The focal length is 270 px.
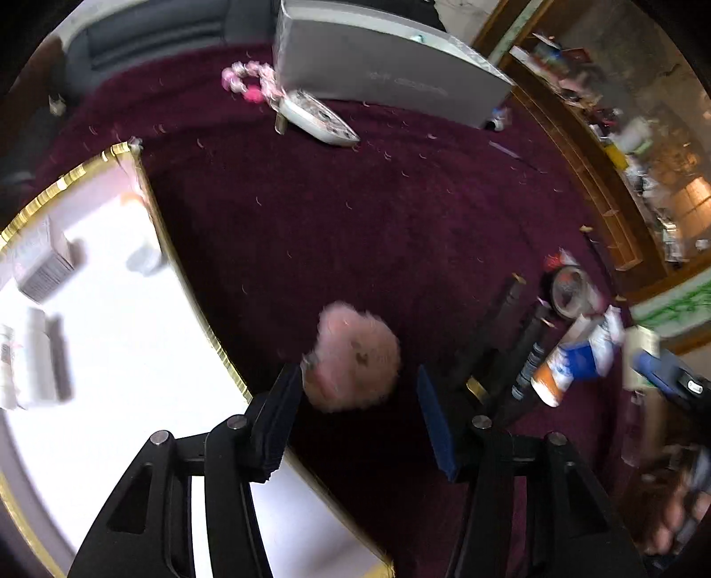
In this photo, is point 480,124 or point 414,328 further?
point 480,124

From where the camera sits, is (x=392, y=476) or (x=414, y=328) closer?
(x=392, y=476)

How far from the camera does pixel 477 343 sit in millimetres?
184

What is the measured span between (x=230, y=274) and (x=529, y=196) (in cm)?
36.7

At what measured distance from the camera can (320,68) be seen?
192mm

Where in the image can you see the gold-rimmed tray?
(186, 284)

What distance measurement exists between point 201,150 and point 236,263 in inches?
4.61

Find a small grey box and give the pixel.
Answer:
[41,260]

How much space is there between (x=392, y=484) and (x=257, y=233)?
18.7 centimetres

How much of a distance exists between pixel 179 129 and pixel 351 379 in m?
0.260

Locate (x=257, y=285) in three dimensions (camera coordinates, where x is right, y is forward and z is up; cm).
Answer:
(-6.1, 16.1, 0.9)

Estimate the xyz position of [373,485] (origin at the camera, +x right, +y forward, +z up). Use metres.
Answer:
(0.010, 0.140, -0.114)

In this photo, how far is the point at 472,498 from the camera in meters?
0.048

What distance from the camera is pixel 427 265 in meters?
0.203

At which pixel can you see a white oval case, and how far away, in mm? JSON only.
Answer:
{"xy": [318, 117], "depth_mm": 194}

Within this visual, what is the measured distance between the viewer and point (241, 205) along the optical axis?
174mm

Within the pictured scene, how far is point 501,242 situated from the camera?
24.3 cm

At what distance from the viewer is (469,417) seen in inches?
3.00

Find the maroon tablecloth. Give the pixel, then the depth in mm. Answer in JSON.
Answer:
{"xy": [356, 213], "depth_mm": 199}

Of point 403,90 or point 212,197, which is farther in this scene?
point 403,90

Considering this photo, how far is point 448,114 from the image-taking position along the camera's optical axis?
28.0 centimetres
